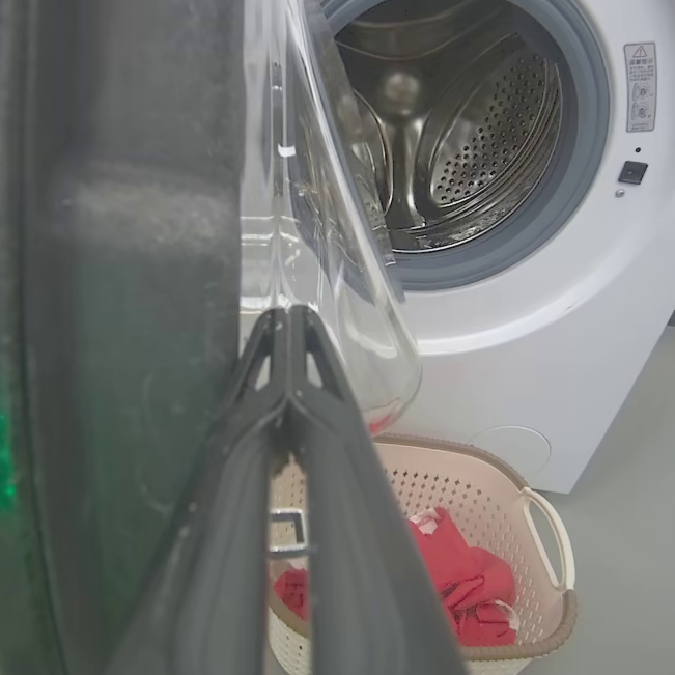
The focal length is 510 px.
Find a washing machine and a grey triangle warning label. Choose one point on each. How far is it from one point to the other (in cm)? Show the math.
Washing machine: pixel (572, 60), depth ≈ 46.4 cm
Grey triangle warning label: pixel (641, 53), depth ≈ 45.6 cm
Offset across the image ≈ 6.1 cm
Depth offset = 46.4 - 45.6 = 0.8 cm
Straight-line distance = sqrt(offset across the image^2 + depth offset^2) = sqrt(6.1^2 + 0.8^2) = 6.2 cm
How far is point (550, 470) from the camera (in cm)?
70.0
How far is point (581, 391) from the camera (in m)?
0.627
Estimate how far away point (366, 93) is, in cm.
85.7
